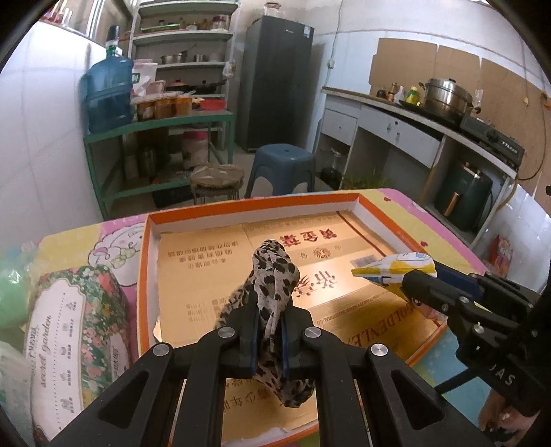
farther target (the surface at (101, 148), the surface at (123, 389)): The surface at (101, 148).
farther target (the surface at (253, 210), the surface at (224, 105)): The surface at (224, 105).
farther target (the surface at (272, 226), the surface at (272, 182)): The surface at (272, 182).
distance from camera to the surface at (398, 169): 1120 millimetres.
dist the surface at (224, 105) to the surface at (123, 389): 1363 millimetres.
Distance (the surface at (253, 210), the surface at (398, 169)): 1254 millimetres.
